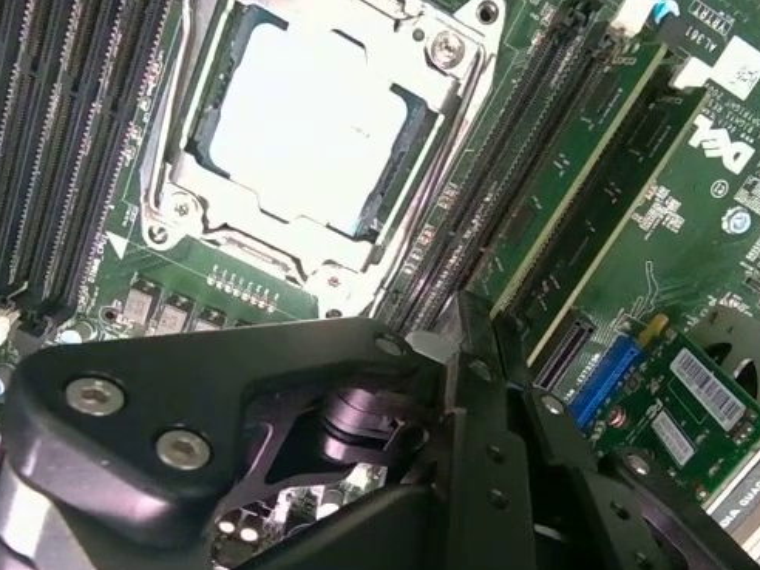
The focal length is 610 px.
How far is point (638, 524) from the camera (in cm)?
9.5
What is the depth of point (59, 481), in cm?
6.9
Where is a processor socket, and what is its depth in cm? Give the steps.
Pixel: (329, 111)
Opposite edges: (183, 69), (447, 169)
Span in the image = √((447 − 183)² + (169 − 69)²) = 282 px
Actual span ≈ 7.3 cm
Distance from the camera = focal length × actual span / span in the image = 610 × 7.3 / 282 = 15.8 cm
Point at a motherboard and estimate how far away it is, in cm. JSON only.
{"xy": [638, 170], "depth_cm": 15.0}
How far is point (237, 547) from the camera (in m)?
0.22
